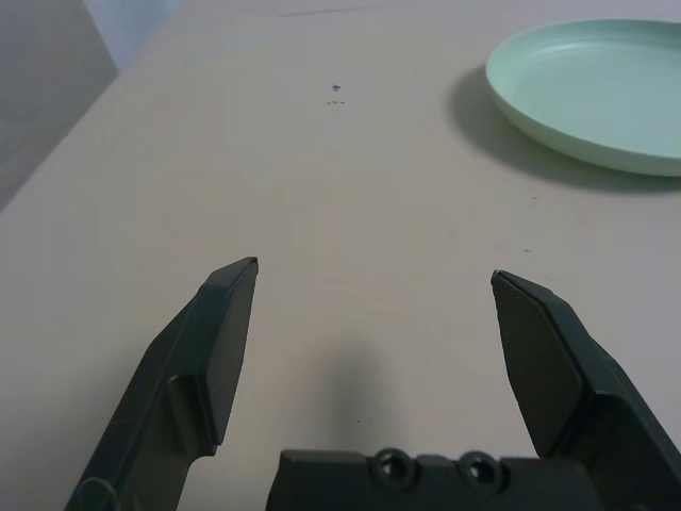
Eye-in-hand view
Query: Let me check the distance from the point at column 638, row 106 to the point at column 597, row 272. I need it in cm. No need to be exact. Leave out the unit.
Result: 15
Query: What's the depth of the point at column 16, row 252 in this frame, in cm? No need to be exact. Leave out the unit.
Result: 27
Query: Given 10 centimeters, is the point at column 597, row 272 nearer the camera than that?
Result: no
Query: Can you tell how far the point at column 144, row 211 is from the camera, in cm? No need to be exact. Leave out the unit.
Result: 28
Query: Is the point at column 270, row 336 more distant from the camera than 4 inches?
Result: yes
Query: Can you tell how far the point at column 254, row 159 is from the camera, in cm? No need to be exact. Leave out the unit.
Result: 31
